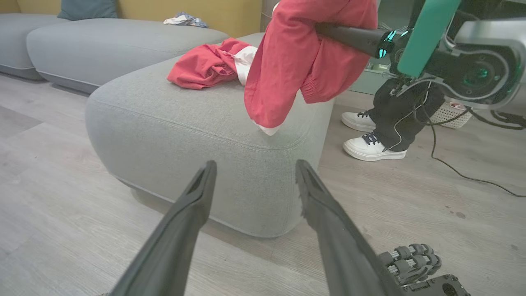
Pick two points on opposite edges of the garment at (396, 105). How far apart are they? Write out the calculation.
Physical size ≈ 23.8 cm
Endpoints: (377, 90), (423, 126)
Size in the image = √((423 − 377)² + (126 − 90)²) = 58 px
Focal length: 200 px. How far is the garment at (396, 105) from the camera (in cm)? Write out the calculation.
Depth = focal length × physical size / size in the image = 200 × 23.8 / 58 = 82.1 cm
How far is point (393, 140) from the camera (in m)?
0.811
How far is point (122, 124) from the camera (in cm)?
42.0
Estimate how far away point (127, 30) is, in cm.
101.0
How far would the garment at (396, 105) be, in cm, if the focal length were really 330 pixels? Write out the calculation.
Depth = focal length × physical size / size in the image = 330 × 23.8 / 58 = 135.4 cm
